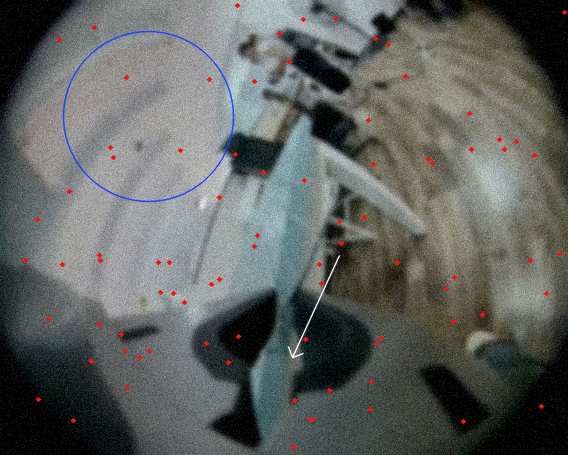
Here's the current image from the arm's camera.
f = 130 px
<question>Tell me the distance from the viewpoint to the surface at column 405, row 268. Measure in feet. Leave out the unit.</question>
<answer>1.8</answer>
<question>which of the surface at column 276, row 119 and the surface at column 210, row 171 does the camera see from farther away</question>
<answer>surface at column 210, row 171</answer>
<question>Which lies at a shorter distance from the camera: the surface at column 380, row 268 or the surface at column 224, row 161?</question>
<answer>surface at column 380, row 268</answer>
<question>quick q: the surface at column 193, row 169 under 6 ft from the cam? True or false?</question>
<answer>false</answer>
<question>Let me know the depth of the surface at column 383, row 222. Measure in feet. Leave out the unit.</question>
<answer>2.4</answer>
